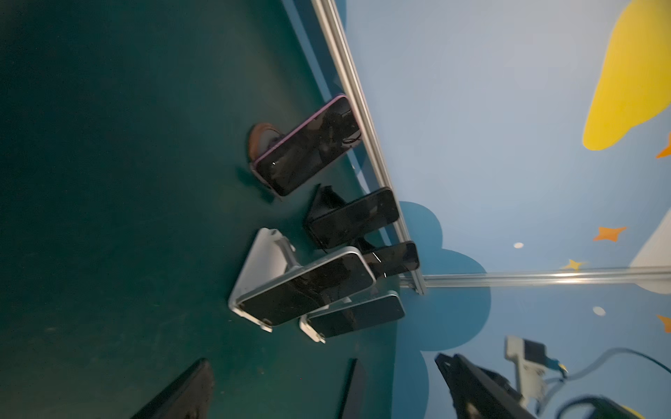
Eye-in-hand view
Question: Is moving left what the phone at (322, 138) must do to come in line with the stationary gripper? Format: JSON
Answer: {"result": false}

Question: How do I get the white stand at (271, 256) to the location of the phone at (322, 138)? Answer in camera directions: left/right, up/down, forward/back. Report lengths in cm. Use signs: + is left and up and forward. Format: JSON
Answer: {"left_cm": -7.0, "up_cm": 14.3, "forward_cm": -1.9}

